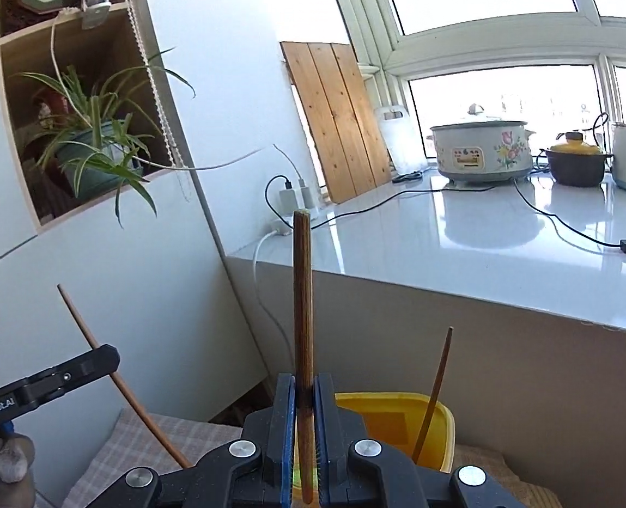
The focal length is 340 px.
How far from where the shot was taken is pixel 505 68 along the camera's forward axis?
0.763 meters

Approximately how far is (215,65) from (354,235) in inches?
17.78

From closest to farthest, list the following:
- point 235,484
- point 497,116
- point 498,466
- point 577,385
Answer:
point 235,484 < point 577,385 < point 498,466 < point 497,116

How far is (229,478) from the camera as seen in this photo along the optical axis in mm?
61

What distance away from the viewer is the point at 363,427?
8.7cm

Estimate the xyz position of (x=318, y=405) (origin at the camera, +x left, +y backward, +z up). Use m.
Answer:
(-0.002, -0.095, -0.046)

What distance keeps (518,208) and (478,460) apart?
1.392ft

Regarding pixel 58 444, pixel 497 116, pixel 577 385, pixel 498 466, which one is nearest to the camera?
pixel 577 385

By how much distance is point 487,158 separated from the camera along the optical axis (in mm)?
659

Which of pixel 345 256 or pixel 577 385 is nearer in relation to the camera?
pixel 577 385

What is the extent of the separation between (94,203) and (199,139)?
0.759 ft

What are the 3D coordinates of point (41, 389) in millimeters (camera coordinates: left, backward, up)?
(148, -126, -68)

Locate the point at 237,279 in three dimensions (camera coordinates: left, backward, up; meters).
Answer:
(0.150, -0.658, -0.050)

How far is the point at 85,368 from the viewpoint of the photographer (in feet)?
0.528

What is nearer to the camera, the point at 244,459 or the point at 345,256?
the point at 244,459

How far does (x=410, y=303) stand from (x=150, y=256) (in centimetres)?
45.2

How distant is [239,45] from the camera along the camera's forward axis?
0.627m

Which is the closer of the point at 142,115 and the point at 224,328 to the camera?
the point at 142,115

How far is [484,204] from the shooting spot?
58.2cm

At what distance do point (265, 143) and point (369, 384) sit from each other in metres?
0.527

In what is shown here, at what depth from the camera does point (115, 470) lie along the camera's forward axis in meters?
0.388

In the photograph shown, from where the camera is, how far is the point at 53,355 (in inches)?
16.90

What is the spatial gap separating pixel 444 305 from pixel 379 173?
0.671 metres
